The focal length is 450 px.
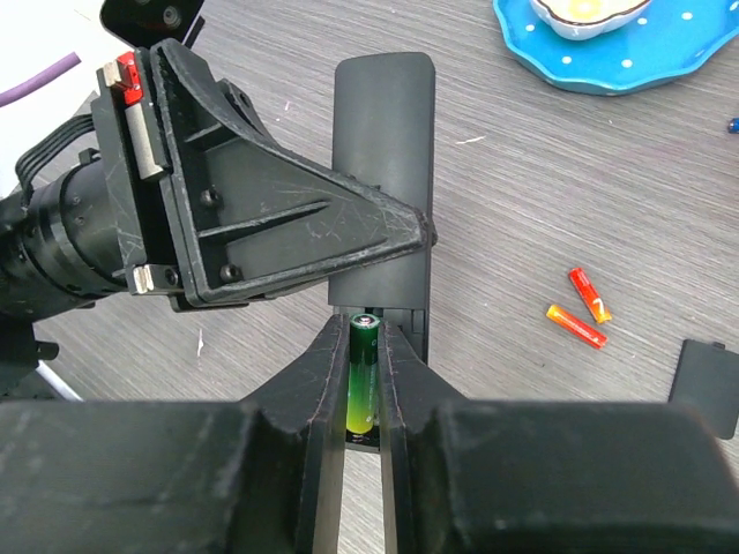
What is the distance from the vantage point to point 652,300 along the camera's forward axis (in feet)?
1.04

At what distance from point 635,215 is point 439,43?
0.24 metres

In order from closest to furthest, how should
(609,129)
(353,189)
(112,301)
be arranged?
(353,189)
(609,129)
(112,301)

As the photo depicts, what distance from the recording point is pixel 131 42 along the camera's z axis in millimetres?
190

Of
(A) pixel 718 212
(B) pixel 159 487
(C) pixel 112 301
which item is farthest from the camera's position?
(C) pixel 112 301

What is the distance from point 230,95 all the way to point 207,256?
82mm

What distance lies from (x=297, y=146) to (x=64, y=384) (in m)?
0.30

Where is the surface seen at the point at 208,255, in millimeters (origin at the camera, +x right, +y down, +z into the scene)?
(-58, -7, 160)

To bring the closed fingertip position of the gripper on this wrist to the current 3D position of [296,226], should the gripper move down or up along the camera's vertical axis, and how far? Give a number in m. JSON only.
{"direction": "up", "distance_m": 0.036}

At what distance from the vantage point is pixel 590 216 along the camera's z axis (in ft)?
1.13

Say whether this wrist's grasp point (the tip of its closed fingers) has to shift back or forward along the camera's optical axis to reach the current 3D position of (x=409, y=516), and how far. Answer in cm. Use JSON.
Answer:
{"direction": "back", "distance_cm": 8.9}

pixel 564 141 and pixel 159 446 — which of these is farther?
pixel 564 141

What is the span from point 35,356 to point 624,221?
386 mm

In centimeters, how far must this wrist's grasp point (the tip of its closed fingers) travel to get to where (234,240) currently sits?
6.1

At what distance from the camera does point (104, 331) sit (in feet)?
1.35

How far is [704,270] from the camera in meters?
0.32

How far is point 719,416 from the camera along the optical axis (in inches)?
11.20

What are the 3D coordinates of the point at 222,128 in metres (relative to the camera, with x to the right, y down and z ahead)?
(-0.055, -0.054, 0.165)

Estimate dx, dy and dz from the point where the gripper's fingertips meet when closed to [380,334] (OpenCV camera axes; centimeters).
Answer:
(0.5, -0.1, -1.9)

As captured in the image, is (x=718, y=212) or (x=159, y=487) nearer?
(x=159, y=487)

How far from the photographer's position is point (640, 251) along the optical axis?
330 mm

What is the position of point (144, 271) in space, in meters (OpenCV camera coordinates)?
(-0.076, -0.002, 0.150)

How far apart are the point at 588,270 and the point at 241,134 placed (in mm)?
274

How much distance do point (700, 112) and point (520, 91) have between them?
0.454ft

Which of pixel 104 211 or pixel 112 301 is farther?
pixel 112 301

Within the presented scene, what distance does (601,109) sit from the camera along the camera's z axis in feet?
1.22

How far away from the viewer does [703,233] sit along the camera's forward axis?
0.32m
